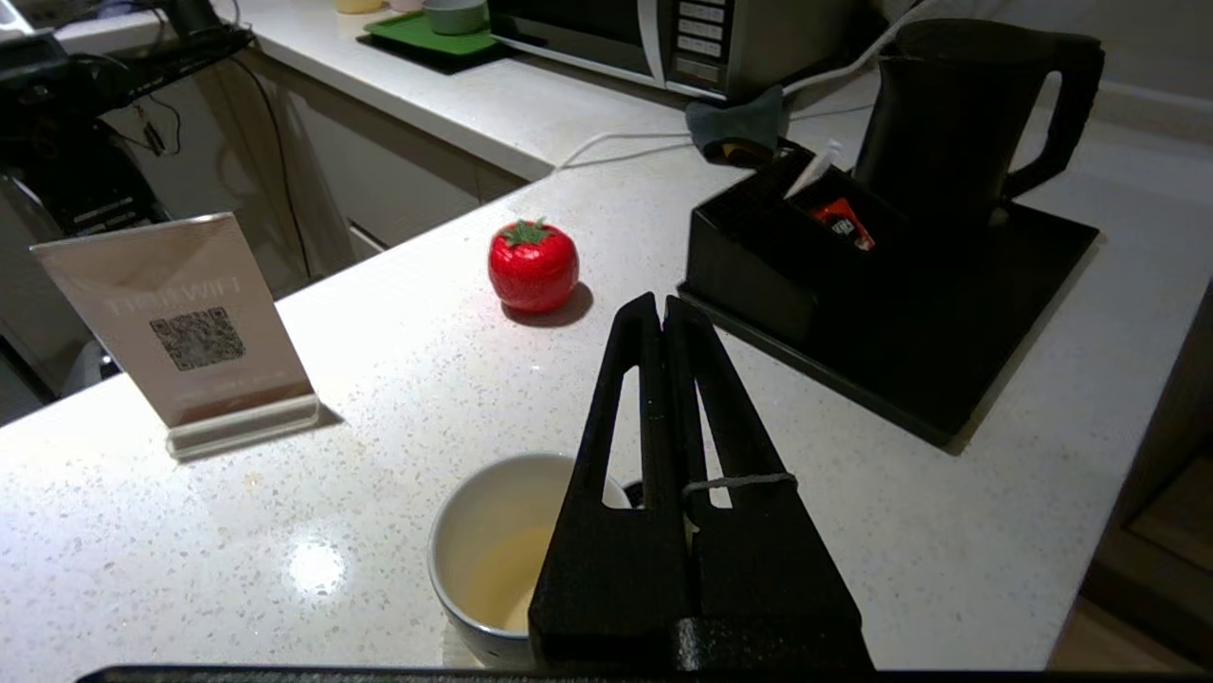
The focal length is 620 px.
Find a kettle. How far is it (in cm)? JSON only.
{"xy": [967, 67], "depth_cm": 45.4}
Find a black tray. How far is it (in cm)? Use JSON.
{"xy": [903, 335], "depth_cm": 48.8}
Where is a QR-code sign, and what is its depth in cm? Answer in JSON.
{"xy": [200, 338], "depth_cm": 39.9}
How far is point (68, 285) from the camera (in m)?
0.351
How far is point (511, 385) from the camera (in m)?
0.471
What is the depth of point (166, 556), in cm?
36.7
